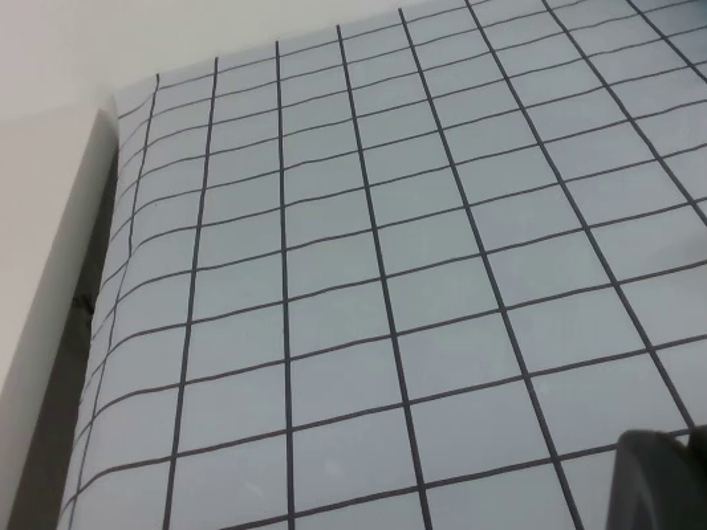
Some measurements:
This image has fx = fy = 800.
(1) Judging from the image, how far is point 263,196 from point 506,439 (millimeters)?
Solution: approx. 223 mm
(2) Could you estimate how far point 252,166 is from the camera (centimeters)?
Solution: approx. 48.5 cm
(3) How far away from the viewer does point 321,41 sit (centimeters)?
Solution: approx. 60.1 cm
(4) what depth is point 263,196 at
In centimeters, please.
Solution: approx. 45.7 cm
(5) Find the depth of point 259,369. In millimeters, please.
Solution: approx. 350 mm
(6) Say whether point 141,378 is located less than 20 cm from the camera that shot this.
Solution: no
